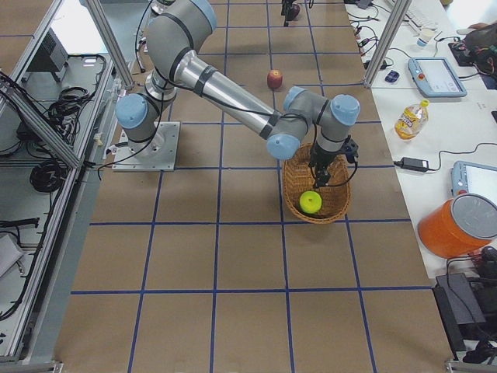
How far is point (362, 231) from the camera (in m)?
1.04
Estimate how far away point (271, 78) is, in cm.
137.3
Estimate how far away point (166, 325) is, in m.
0.90
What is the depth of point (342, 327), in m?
0.89
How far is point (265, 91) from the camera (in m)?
1.40
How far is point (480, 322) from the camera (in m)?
0.88
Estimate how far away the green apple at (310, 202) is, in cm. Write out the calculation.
Actual size ≈ 7.8 cm
Edge pixels: (300, 202), (321, 202)
Apparent size = 321 - 300 = 21 px
Focal length ≈ 290 px
Depth = focal length × actual size / apparent size = 290 × 7.8 / 21 = 107.7 cm
